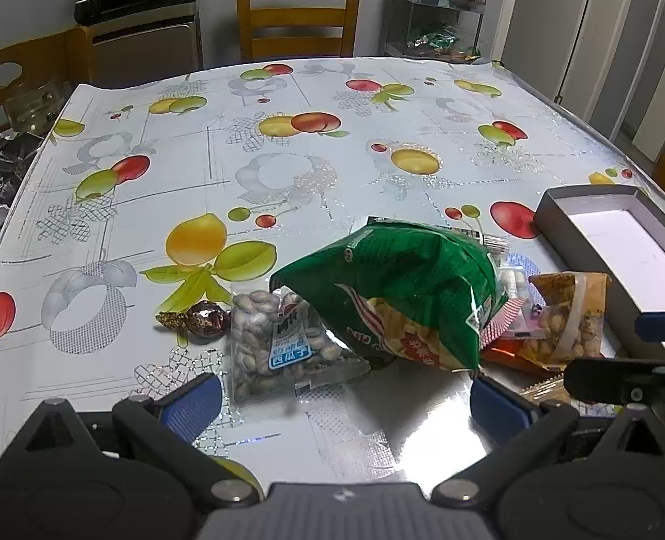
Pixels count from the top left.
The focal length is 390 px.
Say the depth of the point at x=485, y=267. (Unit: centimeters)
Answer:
17.6
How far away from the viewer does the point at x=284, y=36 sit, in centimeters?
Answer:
123.3
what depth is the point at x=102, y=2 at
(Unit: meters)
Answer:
0.871
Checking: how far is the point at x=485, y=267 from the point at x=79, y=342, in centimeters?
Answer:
27.1
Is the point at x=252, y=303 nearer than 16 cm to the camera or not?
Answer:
Nope
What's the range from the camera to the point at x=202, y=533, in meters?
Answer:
0.045
